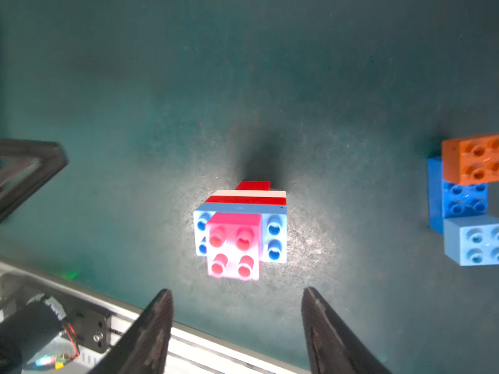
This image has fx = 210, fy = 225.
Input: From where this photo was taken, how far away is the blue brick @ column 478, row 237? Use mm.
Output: 162
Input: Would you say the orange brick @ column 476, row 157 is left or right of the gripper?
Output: right
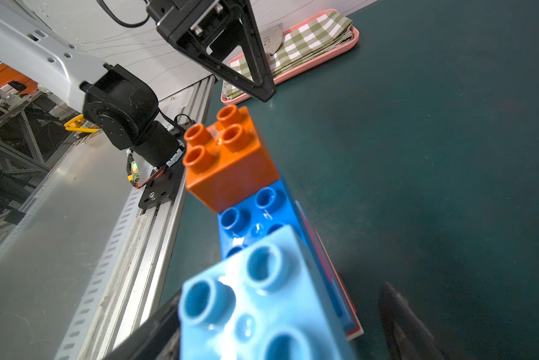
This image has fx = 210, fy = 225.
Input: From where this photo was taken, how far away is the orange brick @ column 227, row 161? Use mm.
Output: 78
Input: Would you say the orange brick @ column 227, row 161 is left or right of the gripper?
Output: left
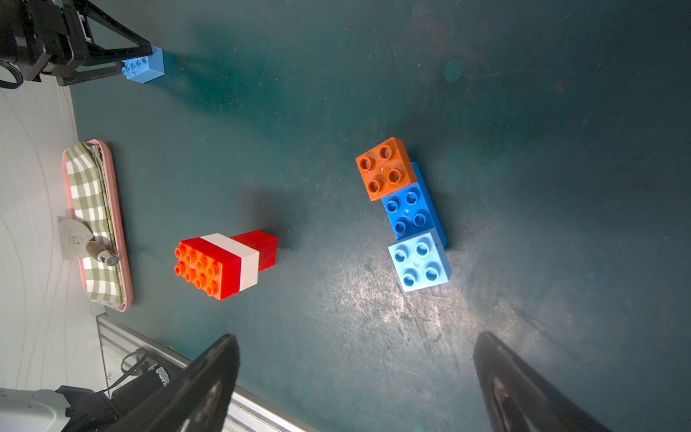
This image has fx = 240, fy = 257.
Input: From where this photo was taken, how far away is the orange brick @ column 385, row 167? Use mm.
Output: 168
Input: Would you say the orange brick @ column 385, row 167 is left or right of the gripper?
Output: right
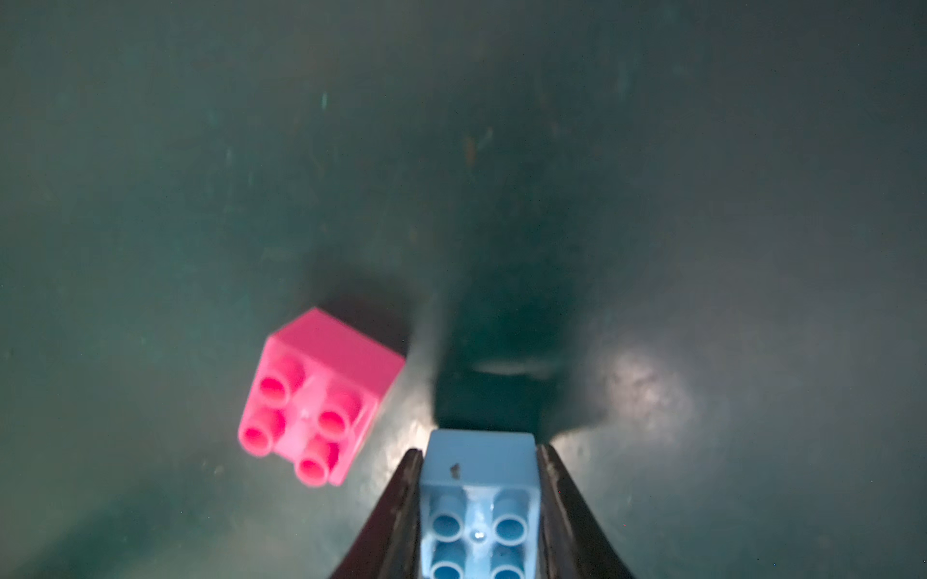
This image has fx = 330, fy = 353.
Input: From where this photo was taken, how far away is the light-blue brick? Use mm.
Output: 79
